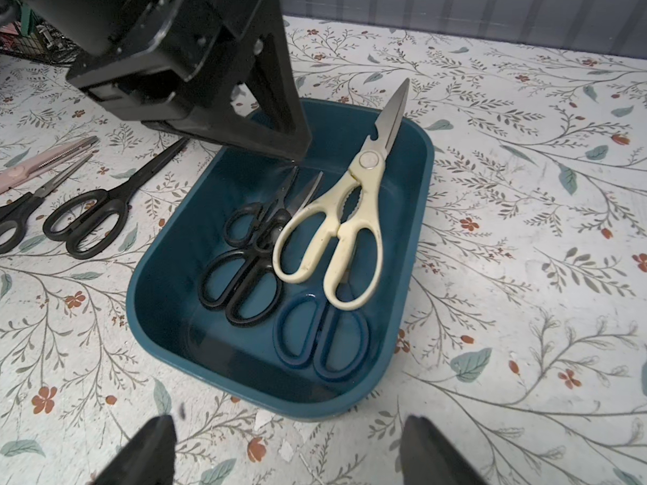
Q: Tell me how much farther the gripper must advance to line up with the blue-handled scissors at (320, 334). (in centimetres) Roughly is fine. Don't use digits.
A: Fourteen centimetres
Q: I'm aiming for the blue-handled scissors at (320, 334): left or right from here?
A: Right
